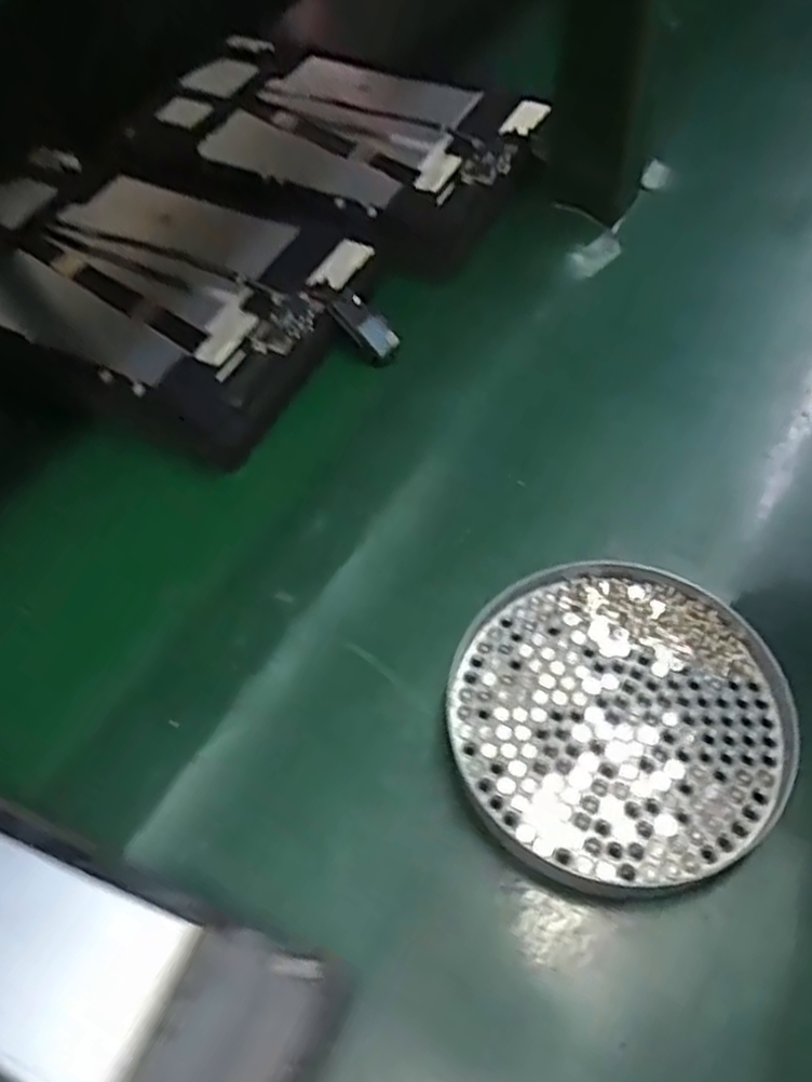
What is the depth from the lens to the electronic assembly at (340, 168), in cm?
47.4
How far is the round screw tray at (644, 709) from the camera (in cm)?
28.6
